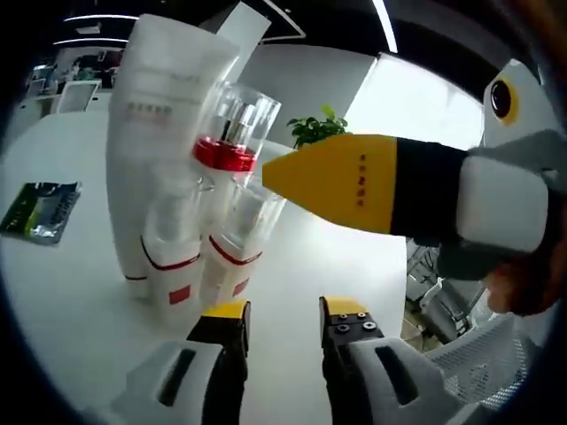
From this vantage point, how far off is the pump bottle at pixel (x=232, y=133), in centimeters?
About 9.7 centimeters.
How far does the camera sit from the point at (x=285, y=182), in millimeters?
About 63 millimeters from the camera.
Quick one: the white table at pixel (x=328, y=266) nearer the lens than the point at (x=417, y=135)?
Yes.
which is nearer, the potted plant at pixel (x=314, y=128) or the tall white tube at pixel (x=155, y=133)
Should be the tall white tube.
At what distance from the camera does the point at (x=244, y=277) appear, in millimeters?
Somewhere near 117 millimeters.
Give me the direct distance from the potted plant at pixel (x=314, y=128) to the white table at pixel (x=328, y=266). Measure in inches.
Around 30.4 inches.
